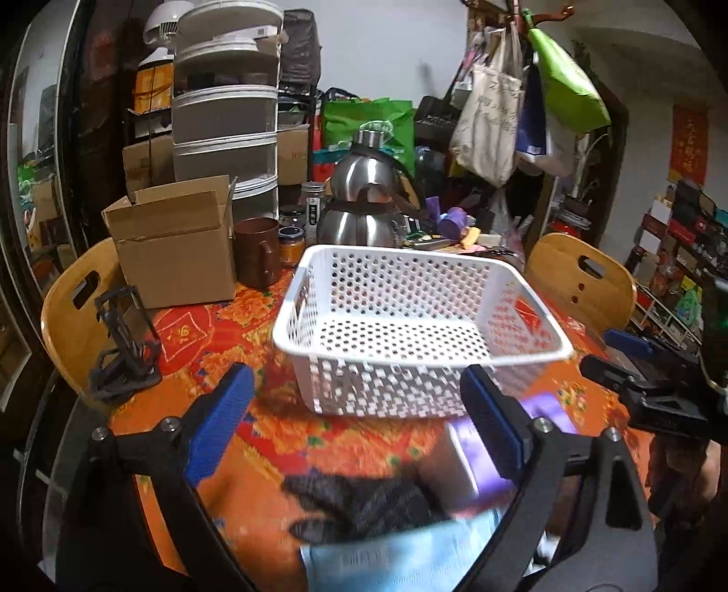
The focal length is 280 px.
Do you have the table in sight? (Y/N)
Y

